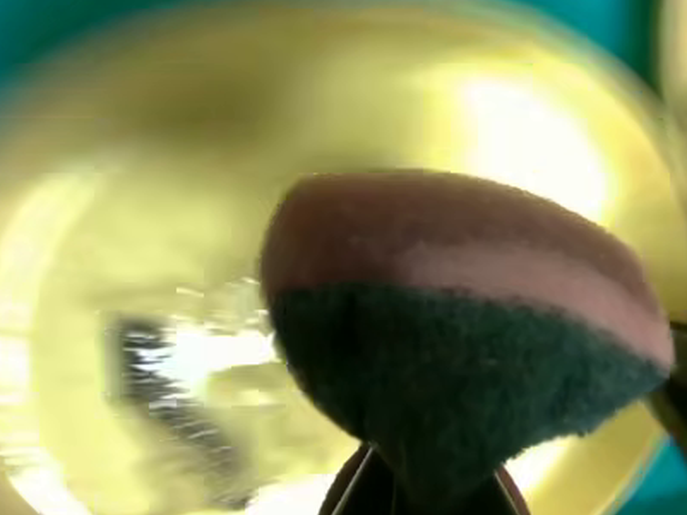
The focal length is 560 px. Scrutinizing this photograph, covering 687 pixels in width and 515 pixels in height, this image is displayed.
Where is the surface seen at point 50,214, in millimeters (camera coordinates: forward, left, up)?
(132, 63, 9)

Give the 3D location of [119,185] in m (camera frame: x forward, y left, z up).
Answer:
(0.131, 0.049, 0.016)

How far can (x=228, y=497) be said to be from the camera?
0.560 ft

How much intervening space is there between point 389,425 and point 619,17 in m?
0.122

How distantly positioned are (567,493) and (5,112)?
0.194 m

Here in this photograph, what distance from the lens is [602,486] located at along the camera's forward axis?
17.8 centimetres

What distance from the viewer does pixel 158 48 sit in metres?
0.122

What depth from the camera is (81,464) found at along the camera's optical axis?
0.158 m

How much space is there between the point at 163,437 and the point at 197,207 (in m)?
0.066

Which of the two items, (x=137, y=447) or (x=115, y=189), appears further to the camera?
(x=137, y=447)

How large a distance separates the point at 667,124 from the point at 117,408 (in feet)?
0.547

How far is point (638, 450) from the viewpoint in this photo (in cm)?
17.2

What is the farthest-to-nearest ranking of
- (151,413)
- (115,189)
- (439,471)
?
(151,413), (115,189), (439,471)

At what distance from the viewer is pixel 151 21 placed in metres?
0.120

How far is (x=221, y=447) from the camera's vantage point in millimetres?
163

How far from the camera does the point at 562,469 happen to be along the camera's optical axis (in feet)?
0.609

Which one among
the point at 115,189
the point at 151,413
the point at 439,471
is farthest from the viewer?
the point at 151,413

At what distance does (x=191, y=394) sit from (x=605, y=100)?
13.5 centimetres

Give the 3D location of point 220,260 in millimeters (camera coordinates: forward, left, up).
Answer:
(142, 29, -1)

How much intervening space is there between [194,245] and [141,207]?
0.014m

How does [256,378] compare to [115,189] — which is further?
[256,378]

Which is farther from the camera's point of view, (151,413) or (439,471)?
(151,413)

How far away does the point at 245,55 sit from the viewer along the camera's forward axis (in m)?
0.125
